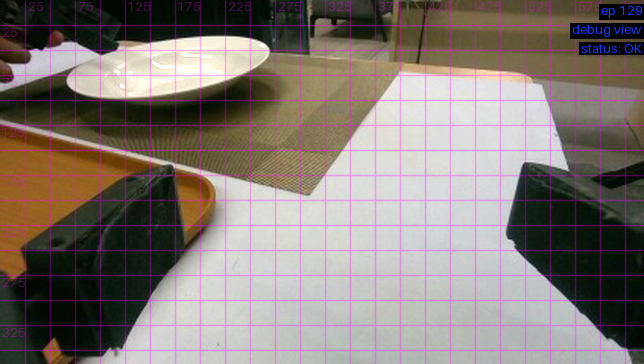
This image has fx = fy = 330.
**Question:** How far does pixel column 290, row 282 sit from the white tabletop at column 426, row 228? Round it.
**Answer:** 8cm

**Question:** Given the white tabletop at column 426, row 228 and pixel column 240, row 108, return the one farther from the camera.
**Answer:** pixel column 240, row 108

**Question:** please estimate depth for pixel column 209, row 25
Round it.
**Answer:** 134cm

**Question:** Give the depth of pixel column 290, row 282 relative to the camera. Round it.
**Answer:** 17cm

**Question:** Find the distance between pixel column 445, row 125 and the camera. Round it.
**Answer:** 30cm

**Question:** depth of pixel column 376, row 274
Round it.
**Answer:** 17cm

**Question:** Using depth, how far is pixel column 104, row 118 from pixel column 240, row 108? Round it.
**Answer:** 14cm

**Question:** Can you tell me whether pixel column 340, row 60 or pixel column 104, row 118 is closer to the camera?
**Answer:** pixel column 104, row 118

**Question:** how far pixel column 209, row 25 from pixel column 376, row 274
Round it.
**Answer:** 144cm

